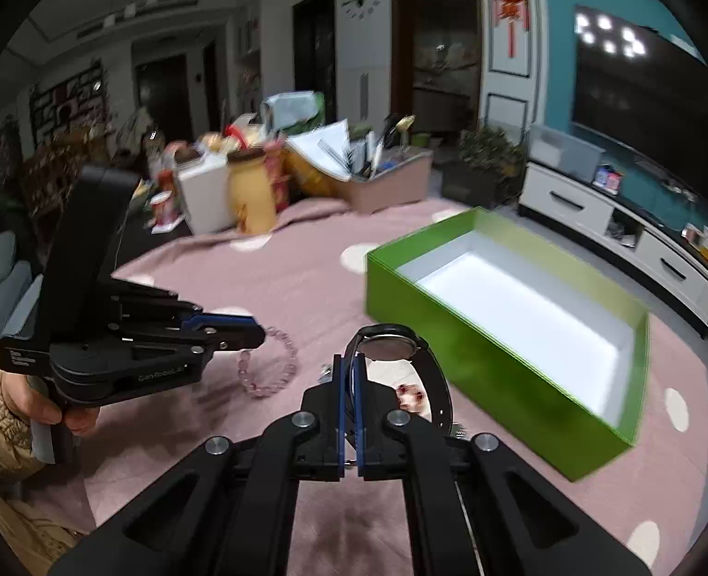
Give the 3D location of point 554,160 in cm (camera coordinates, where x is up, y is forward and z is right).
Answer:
(76.0, 125.0, 119.4)

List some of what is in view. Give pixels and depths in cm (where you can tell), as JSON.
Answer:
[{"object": "pink bead bracelet", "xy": [276, 365]}, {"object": "black watch", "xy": [400, 348], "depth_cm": 14.2}, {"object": "green box", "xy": [506, 360], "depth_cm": 17.2}]

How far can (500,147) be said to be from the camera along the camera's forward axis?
155.6 cm

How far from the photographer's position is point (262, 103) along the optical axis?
0.514 metres

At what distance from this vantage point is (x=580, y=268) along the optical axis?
0.855 ft

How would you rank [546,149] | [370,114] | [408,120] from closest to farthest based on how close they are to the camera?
1. [408,120]
2. [546,149]
3. [370,114]

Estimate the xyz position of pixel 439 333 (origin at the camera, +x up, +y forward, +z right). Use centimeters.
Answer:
(-3.6, 22.0, 6.9)

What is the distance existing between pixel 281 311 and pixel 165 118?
17.152ft

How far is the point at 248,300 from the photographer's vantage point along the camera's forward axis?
319 millimetres

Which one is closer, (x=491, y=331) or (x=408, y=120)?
(x=491, y=331)

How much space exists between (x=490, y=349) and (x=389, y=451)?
0.140m

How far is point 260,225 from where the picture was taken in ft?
1.445

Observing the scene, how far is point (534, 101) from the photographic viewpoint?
4.346ft

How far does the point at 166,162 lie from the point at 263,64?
10.944 feet

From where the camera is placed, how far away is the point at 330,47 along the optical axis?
105.35 inches

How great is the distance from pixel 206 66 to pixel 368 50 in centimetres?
342.5

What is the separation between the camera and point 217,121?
394.9cm

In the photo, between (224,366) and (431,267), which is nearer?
(224,366)
